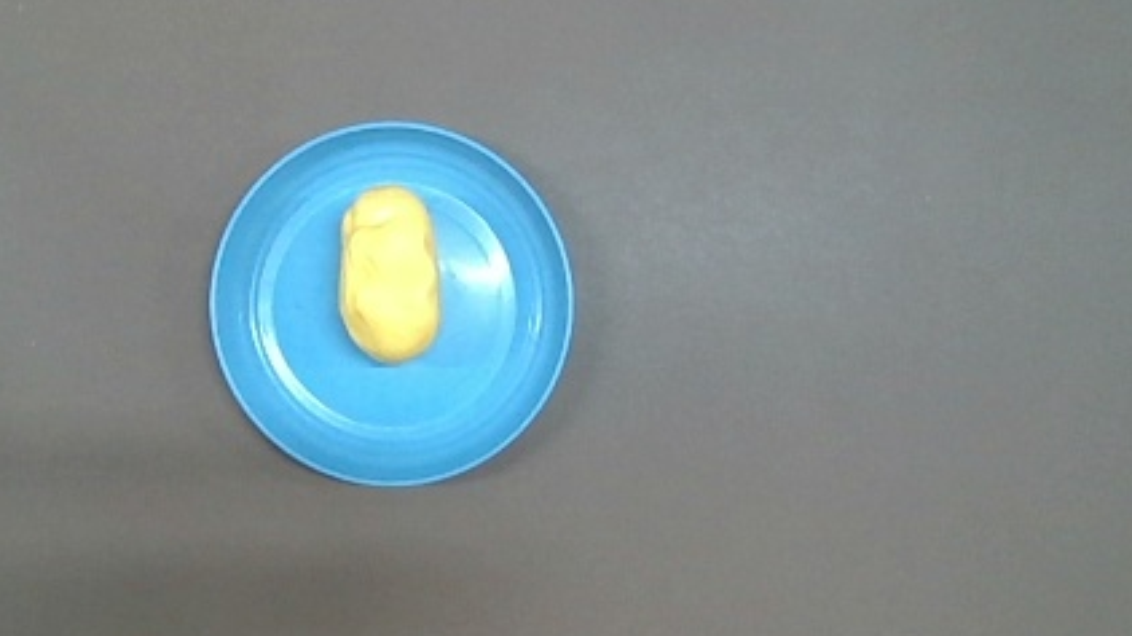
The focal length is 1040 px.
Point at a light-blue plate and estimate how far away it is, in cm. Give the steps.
Pixel: (363, 419)
Endpoints: (210, 304), (572, 304)
Size in pixels = 572 - 210 = 362 px
True size ≈ 19.7 cm
Distance from the camera = focal length · true size / size in pixels = 1040 · 19.7 / 362 = 56.6 cm
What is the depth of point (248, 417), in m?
0.589
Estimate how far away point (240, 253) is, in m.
0.569
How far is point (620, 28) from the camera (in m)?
0.574
